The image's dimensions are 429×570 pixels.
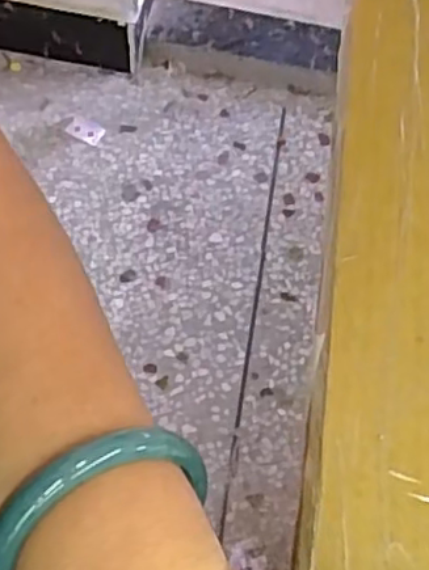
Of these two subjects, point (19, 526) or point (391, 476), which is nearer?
point (19, 526)

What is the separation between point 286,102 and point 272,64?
6.5 centimetres

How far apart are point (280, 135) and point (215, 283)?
291mm

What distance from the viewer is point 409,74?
35.4cm

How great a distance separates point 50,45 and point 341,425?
1.205 m

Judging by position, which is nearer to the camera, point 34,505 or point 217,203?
point 34,505

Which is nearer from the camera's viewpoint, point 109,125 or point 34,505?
point 34,505

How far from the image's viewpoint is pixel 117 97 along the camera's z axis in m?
1.347

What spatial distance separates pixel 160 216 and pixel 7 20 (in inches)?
15.91

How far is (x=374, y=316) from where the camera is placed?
0.288 metres

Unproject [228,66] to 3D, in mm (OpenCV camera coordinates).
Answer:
(25, -358, 1352)

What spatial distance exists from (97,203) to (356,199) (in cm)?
96.6

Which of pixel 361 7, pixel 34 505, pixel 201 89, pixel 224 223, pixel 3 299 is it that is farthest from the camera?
pixel 201 89

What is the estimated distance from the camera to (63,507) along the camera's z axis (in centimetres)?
21.5

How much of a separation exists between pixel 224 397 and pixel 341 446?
84.0 cm

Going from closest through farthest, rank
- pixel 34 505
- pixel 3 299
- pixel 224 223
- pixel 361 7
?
pixel 34 505, pixel 3 299, pixel 361 7, pixel 224 223

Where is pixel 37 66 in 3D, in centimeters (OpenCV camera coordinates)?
(-29.1, -35.9, 138.0)

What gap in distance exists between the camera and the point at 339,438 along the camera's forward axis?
26.4 centimetres

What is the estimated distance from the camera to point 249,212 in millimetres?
1243

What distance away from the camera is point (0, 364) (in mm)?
235

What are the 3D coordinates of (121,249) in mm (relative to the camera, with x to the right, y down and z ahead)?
(-138, -52, 1207)

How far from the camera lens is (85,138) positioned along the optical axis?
4.267 feet

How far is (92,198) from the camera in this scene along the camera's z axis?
125.2cm
